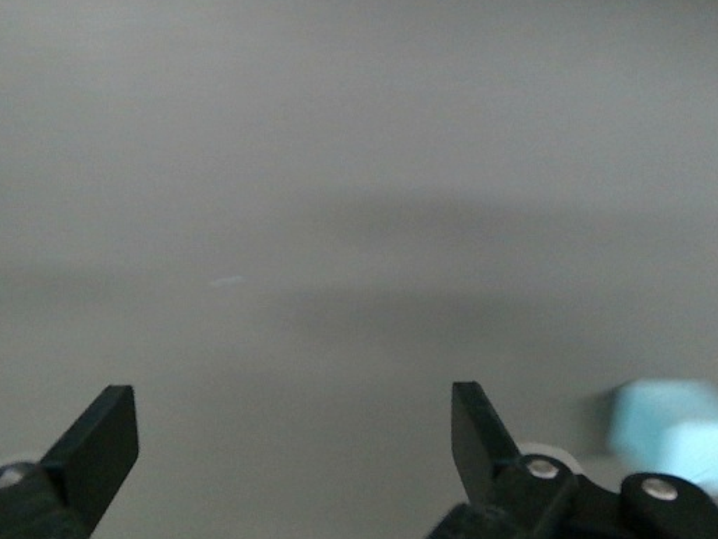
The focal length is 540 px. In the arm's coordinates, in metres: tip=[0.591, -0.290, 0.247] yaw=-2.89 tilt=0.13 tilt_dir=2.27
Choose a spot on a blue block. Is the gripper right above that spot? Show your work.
Blue block: pixel (678, 427)
Spot straight below the gripper: (297, 230)
Error right in the picture ≈ 0.282 m
Error up in the picture ≈ -0.151 m
Picture right, in the arm's axes = (cos(yaw), sin(yaw)) = (cos(-2.89), sin(-2.89)) = (-0.969, -0.249)
Picture up, in the arm's axes = (-sin(yaw), cos(yaw)) = (0.249, -0.969)
Move = error right * picture right + error up * picture up = 0.282 * (-0.969, -0.249) + (-0.151) * (0.249, -0.969) = (-0.311, 0.076) m
Target = tip + move = (0.591, -0.290) + (-0.311, 0.076) = (0.280, -0.214) m
Length of the move = sqrt((-0.311)^2 + 0.076^2) = 0.320 m
Lined up (within 0.02 m)? 0.320 >= 0.02, so no
